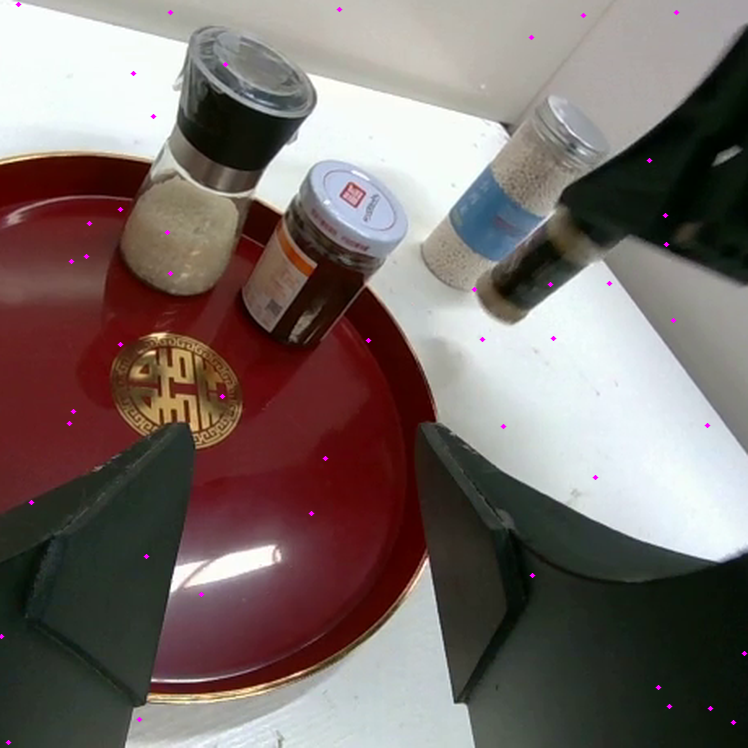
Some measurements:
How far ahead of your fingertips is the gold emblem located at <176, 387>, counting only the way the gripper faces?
11.8 cm
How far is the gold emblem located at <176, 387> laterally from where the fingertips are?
left 7.0 cm
